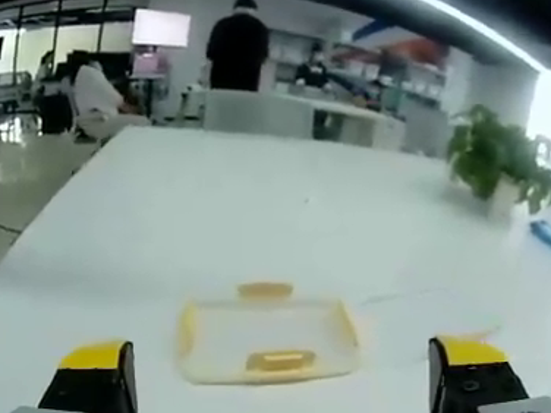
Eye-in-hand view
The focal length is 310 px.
<question>Hey, which is nearer the camera, the point at (529, 317) or the point at (279, 117)? Answer in JSON.</question>
<answer>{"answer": "point at (529, 317)"}</answer>
<question>Hey, which is nearer the camera, the point at (91, 101) or the point at (82, 390)? Answer in JSON.</question>
<answer>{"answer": "point at (82, 390)"}</answer>
<question>Is the camera more than 30 ft away from the point at (392, 32)? Answer in JSON.</question>
<answer>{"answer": false}</answer>
<question>Please report the distance between the lens and the point at (424, 30). Report lengths in feet. Answer in JSON.</question>
<answer>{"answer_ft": 15.0}</answer>
<question>What distance is the point at (507, 50) from the camera at? Report lengths in feet. Answer in JSON.</question>
<answer>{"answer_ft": 13.5}</answer>
<question>Not the pixel distance, the real one: how far is the point at (529, 317) from the point at (279, 117)? Report lengths in feet. Answer in JSON.</question>
<answer>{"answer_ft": 3.5}</answer>
